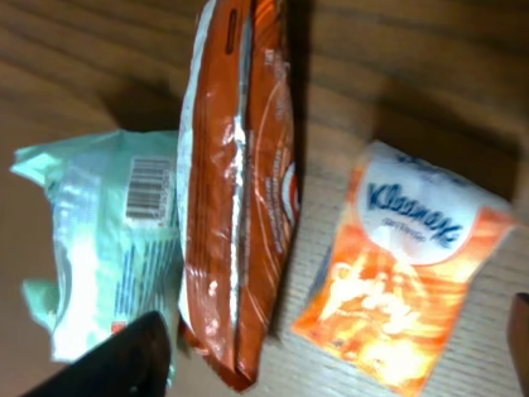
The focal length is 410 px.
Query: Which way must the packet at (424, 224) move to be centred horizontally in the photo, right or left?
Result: left
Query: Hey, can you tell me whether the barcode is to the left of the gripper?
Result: Yep.
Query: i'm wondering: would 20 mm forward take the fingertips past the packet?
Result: Nope.
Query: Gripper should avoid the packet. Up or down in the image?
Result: down
